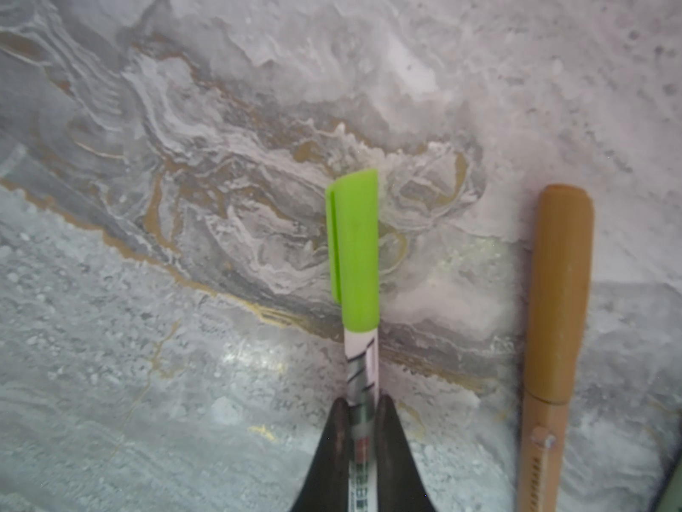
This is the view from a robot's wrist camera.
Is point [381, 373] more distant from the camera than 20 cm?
No.
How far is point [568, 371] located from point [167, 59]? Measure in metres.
Roughly 0.139 m.
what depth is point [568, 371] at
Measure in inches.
Roughly 3.1 in.
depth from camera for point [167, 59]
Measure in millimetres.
Roughly 81 mm.
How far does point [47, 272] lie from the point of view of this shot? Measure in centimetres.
Roughly 9.6 cm.
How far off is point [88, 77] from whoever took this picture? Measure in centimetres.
Roughly 8.3 cm.
